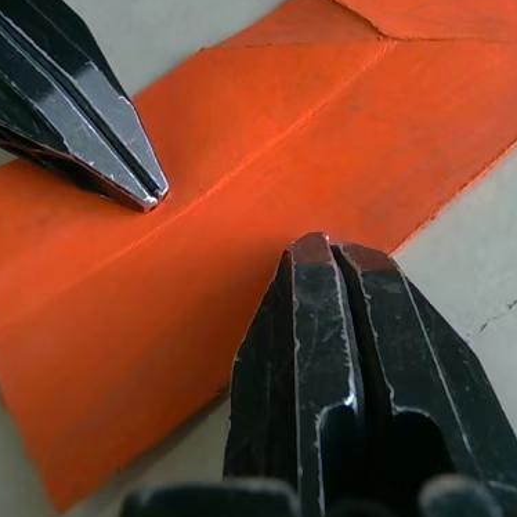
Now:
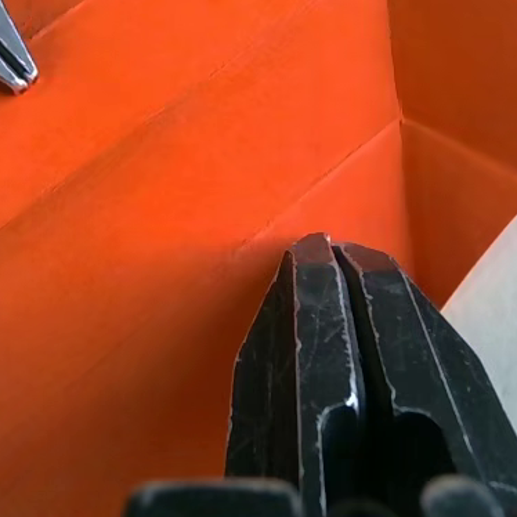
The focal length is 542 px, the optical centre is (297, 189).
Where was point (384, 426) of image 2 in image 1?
on the gripper
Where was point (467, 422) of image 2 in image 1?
on the gripper
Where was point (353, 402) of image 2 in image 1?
on the gripper
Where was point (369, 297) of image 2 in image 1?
on the gripper
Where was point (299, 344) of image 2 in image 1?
on the gripper
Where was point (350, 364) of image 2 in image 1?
on the gripper
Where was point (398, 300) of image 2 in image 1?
on the gripper
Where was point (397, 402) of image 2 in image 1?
on the gripper
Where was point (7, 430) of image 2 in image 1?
out of view
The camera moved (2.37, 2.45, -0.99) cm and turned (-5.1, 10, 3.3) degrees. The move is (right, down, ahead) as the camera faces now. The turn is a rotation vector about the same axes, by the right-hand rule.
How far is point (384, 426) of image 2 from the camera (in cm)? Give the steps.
Same point in image 1: it moves with the camera, so can't triangulate
Depth by eye: about 5.8 cm
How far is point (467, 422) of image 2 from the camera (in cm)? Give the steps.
Same point in image 1: it moves with the camera, so can't triangulate
Depth by eye: about 5.8 cm
